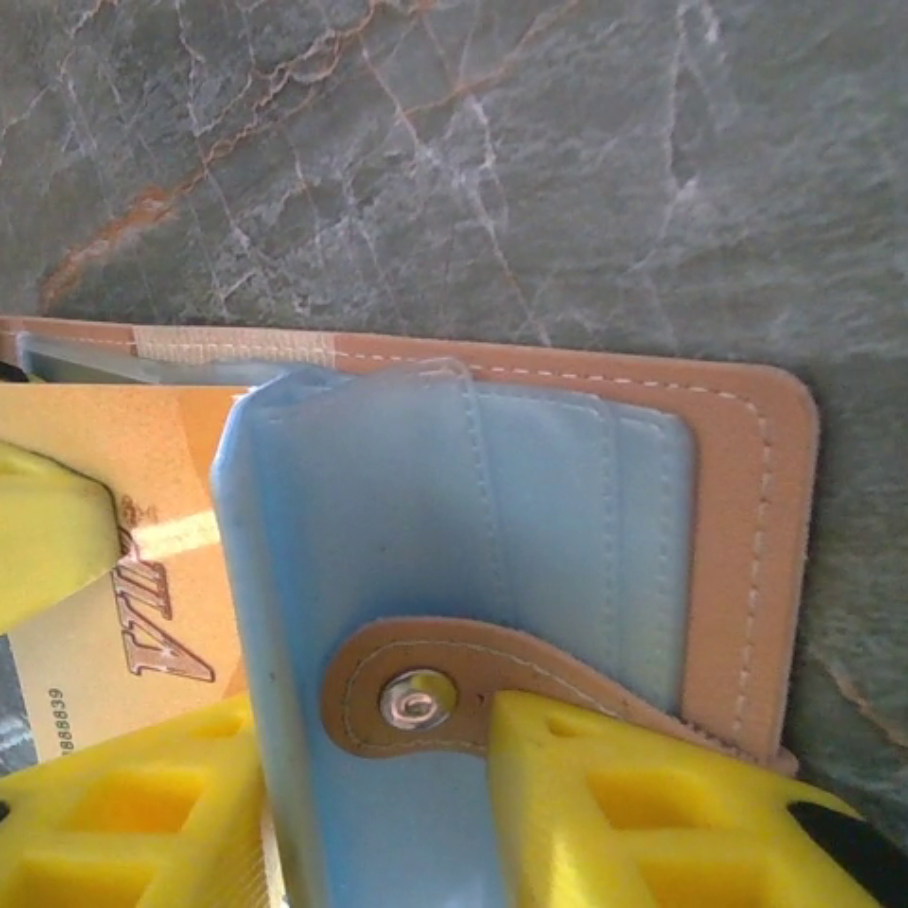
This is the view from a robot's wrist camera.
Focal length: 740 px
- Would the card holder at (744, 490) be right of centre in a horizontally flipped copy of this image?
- no
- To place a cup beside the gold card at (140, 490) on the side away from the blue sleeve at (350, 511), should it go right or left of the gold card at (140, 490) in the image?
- left
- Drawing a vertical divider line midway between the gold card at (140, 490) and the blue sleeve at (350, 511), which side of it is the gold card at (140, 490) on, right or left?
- left
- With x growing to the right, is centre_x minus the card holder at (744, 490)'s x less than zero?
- yes
